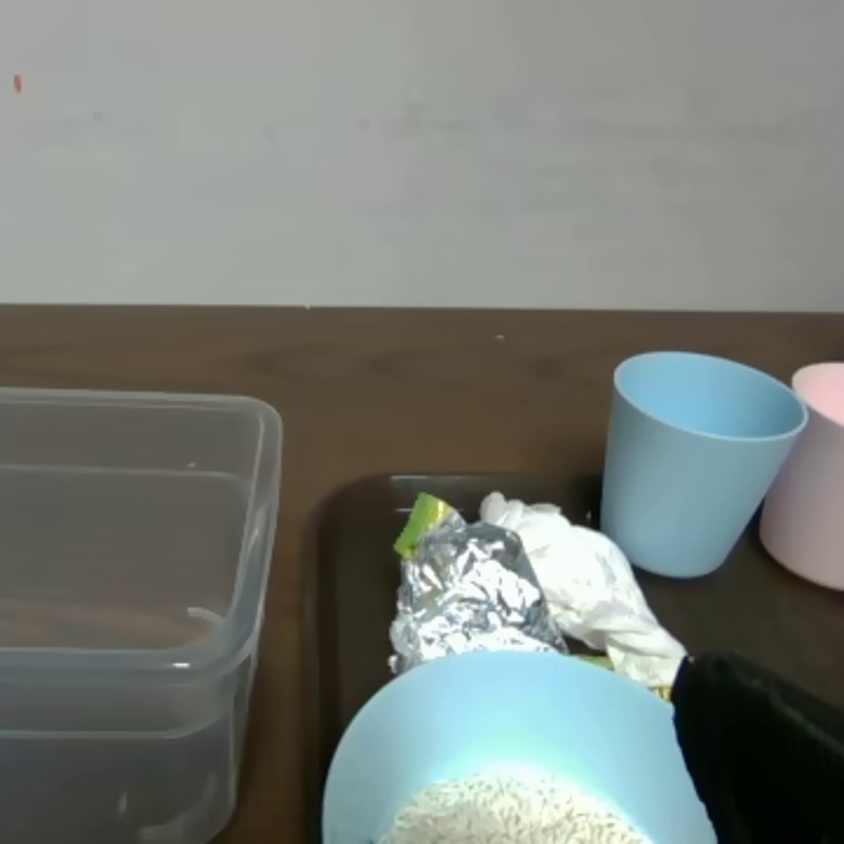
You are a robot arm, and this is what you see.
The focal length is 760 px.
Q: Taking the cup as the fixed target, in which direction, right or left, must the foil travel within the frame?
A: Right.
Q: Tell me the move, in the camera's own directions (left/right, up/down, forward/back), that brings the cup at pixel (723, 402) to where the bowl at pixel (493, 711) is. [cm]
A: Left 12.8 centimeters, down 10.4 centimeters, back 9.9 centimeters.
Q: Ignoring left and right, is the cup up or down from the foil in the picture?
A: Up.
